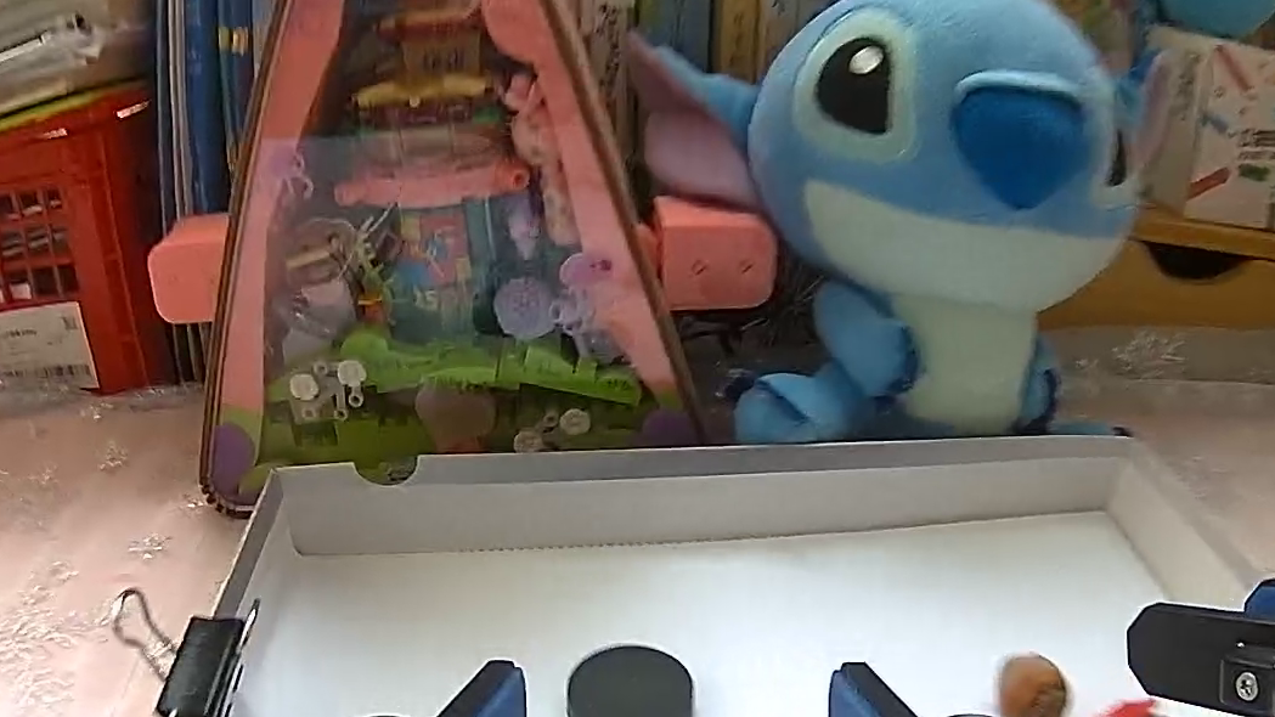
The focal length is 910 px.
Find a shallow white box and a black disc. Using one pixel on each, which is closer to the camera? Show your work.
Shallow white box: at (1158, 506), depth: about 29.0 cm
Black disc: at (628, 696), depth: about 23.1 cm
Comparison: 23.1 < 29.0
Closer to the camera: black disc
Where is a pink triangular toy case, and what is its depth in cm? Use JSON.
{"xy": [432, 184], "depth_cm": 27.1}
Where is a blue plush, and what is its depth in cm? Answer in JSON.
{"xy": [946, 184], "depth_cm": 26.7}
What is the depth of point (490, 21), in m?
0.23
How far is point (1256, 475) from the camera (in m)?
0.35
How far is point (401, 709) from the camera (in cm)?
22.8
